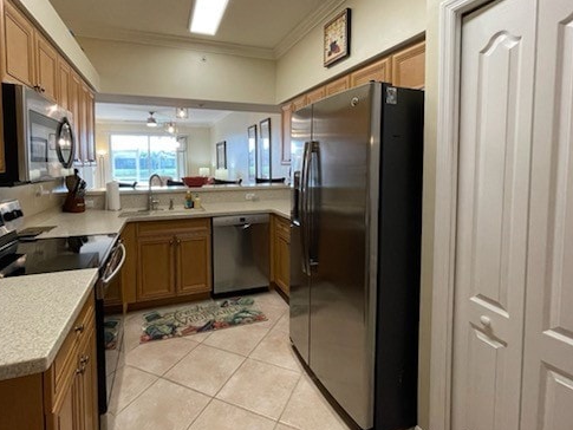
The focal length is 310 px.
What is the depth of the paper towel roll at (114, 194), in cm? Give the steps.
Edges: (112, 180), (114, 211)
Physical span ≈ 31.0 cm
Apparent span = sqrt((114 - 112)^2 + (211 - 180)^2) = 31 px
Distance from the camera = focal length * physical span / apparent span = 310 * 31.0 / 31 = 310.0 cm
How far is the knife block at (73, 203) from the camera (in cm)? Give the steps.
Edges: (62, 204), (85, 204)
Physical span ≈ 21.8 cm
Apparent span = 85 - 62 = 23 px
Distance from the camera = focal length * physical span / apparent span = 310 * 21.8 / 23 = 293.8 cm
